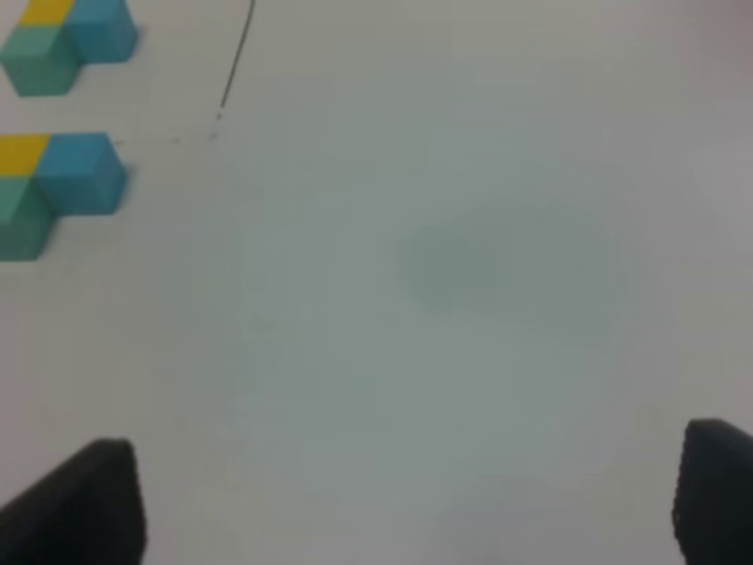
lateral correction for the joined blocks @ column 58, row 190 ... Left
